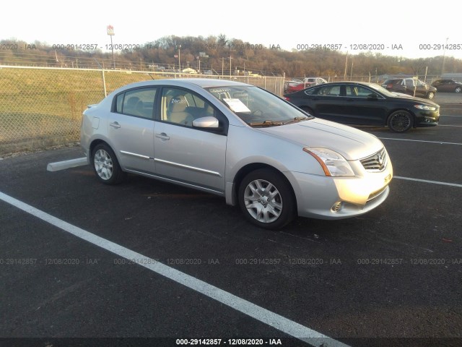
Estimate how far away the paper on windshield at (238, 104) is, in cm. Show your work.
Edge pixels: (222, 99), (250, 111)
True size ≈ 38.0 cm
Apparent size = √((250 - 222)² + (111 - 99)²) = 30 px
Focal length ≈ 350 px
Depth = focal length · true size / apparent size = 350 · 38.0 / 30 = 443.3 cm
